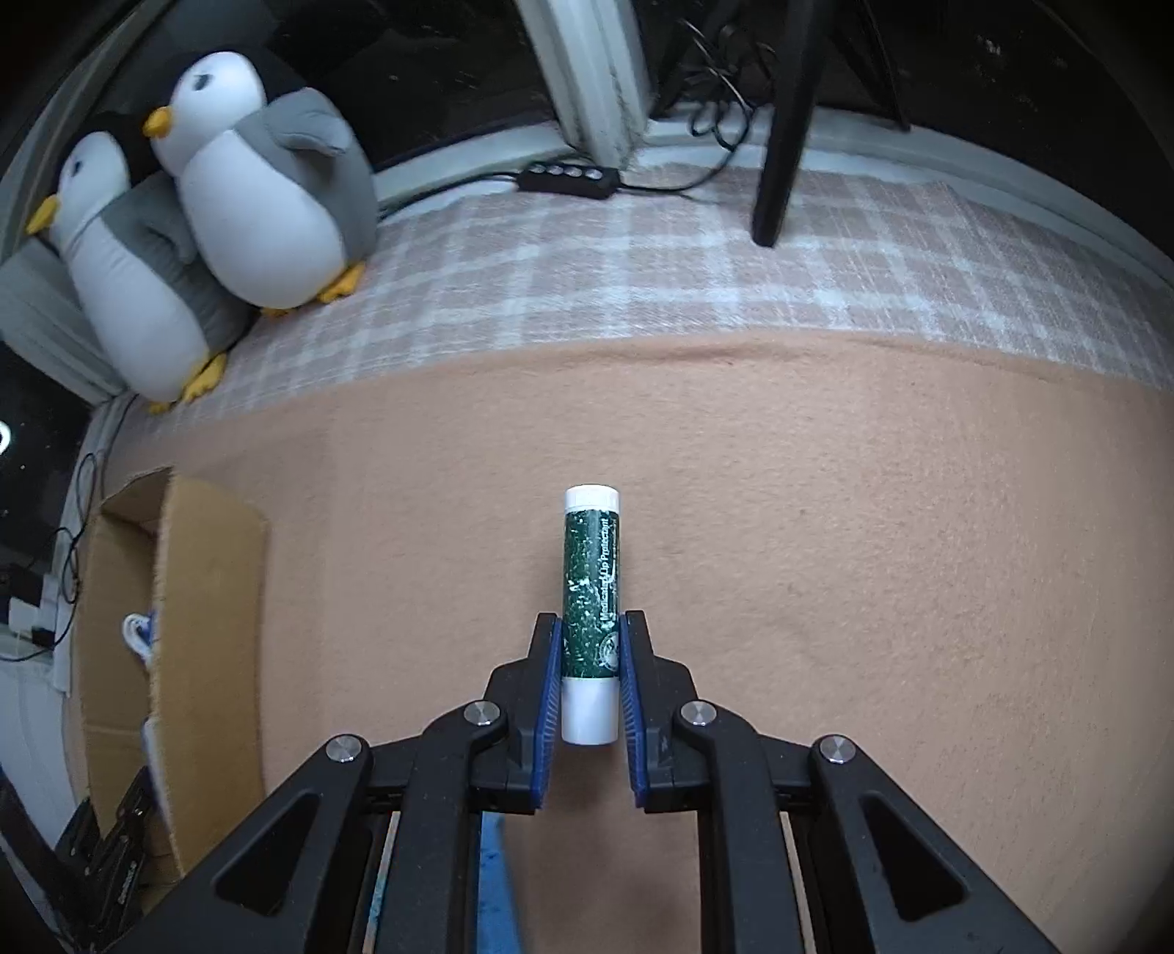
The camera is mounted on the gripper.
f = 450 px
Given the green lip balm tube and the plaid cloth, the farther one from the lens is the plaid cloth.
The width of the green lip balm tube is 1.5 cm.
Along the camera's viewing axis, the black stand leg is 13.8 cm out.
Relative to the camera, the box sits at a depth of 13.9 cm.
